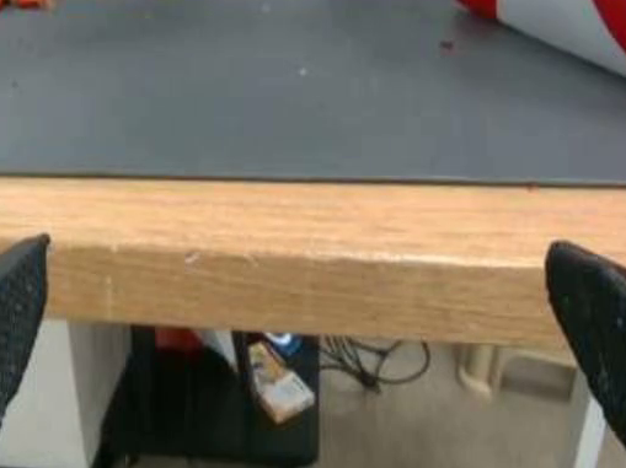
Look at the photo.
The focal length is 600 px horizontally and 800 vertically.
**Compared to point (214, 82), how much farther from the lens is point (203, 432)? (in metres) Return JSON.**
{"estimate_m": 0.917}

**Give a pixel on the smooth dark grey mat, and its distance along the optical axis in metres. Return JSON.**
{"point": [208, 90], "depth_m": 0.291}

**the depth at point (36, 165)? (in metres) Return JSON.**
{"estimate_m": 0.210}

